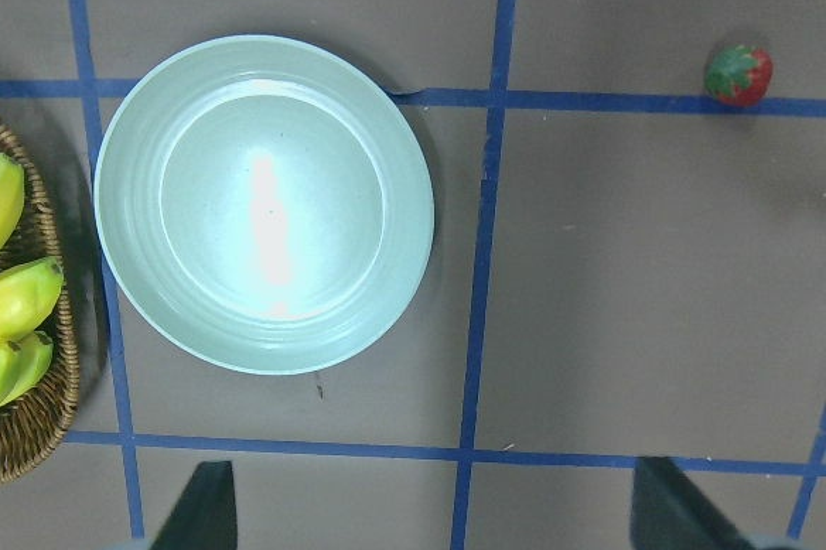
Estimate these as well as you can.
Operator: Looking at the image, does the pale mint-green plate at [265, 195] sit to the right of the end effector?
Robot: No
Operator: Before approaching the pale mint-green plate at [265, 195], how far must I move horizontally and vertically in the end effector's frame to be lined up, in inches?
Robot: 3.5in left and 2.2in up.
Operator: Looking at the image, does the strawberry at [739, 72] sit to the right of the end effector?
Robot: Yes
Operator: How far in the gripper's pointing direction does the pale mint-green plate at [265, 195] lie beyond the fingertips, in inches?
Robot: Approx. 9.9in.
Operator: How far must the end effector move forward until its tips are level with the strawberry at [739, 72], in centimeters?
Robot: 21.6cm.
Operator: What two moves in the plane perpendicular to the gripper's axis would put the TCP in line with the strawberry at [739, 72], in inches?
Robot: 6.6in right and 4.8in up.
